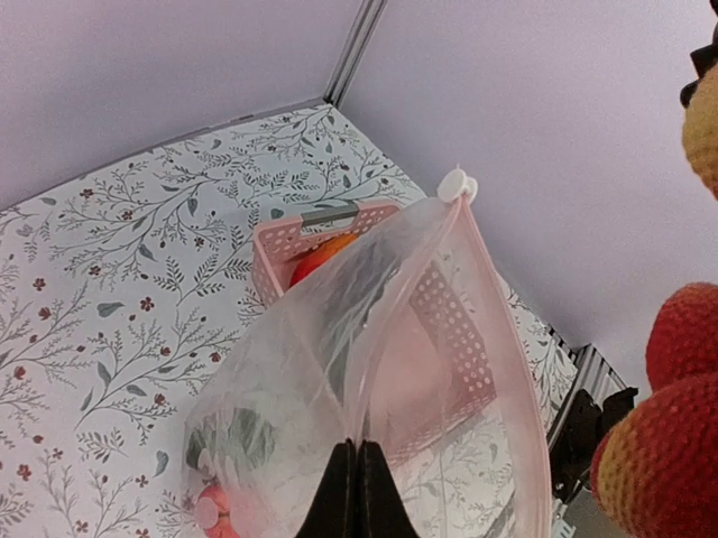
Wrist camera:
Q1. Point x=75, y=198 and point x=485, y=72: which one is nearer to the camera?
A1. Point x=75, y=198.

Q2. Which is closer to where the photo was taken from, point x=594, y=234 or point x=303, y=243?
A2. Point x=303, y=243.

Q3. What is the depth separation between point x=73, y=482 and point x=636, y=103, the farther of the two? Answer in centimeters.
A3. 15.5 cm.

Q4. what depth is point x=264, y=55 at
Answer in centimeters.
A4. 55.1 cm.

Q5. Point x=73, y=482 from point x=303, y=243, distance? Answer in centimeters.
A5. 37.8 cm.

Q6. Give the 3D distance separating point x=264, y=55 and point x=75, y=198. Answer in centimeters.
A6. 36.7 cm.

